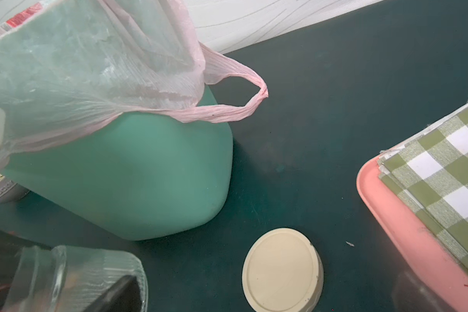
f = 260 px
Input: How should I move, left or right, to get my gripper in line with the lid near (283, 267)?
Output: I'm going with right.
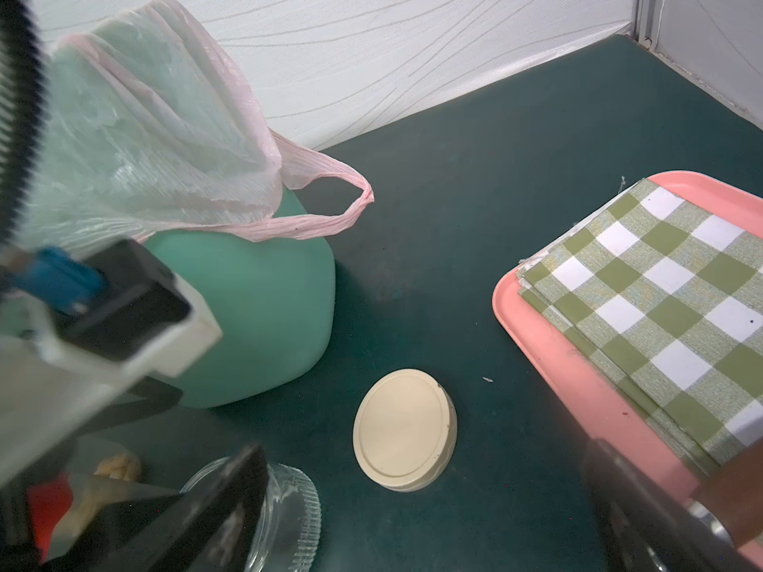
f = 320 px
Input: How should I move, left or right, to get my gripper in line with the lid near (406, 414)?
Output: I'm going with left.
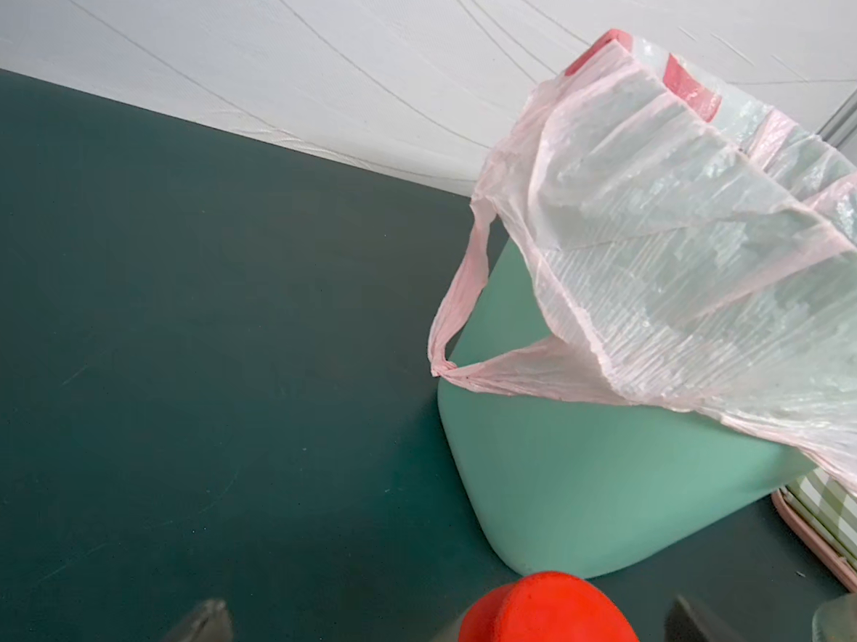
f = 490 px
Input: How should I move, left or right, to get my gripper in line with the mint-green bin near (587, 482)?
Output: I'm going with right.
